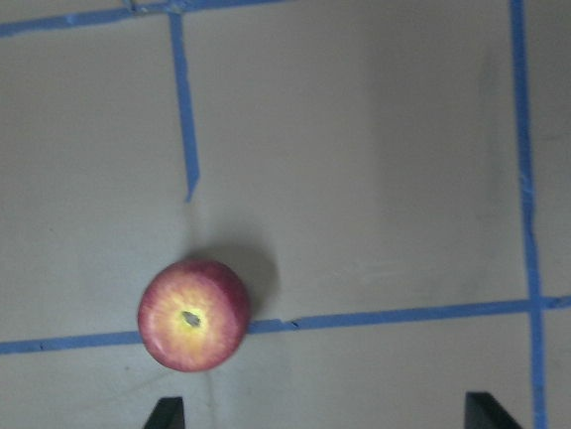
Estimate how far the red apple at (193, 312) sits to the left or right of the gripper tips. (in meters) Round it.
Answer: left 0.07 meters
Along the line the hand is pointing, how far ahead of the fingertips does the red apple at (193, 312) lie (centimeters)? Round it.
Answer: 13 centimeters
